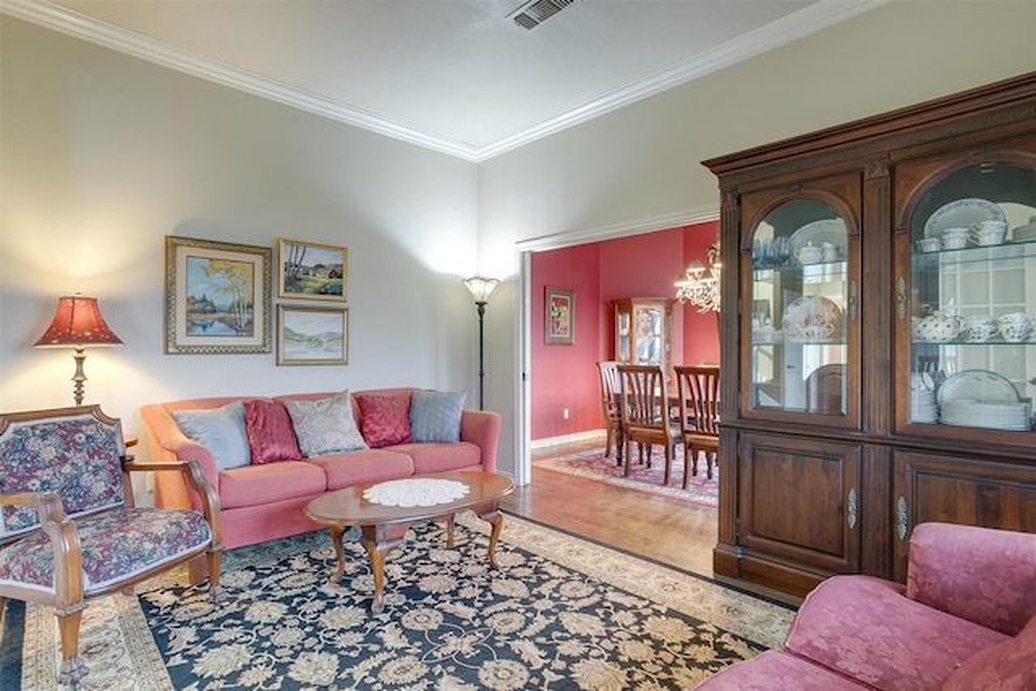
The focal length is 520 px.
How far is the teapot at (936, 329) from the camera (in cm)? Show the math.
Opposite edges: (912, 326), (961, 328)
True size ≈ 21.5 cm
Size in the image = √((961 - 912)² + (328 - 326)²) = 49 px
Distance = focal length × true size / size in the image = 520 × 21.5 / 49 = 228.2 cm
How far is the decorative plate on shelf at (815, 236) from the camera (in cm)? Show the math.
Opposite edges: (790, 239), (847, 239)
True size ≈ 27.9 cm
Size in the image = 847 - 790 = 57 px
Distance = focal length × true size / size in the image = 520 × 27.9 / 57 = 254.5 cm
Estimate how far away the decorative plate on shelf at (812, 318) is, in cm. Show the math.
Opposite edges: (782, 318), (841, 318)
True size ≈ 29.9 cm
Size in the image = 841 - 782 = 59 px
Distance = focal length × true size / size in the image = 520 × 29.9 / 59 = 263.5 cm
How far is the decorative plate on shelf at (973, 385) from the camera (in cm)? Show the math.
Opposite edges: (936, 392), (1020, 393)
True size ≈ 35.2 cm
Size in the image = √((1020 - 936)² + (393 - 392)²) = 84 px
Distance = focal length × true size / size in the image = 520 × 35.2 / 84 = 217.9 cm
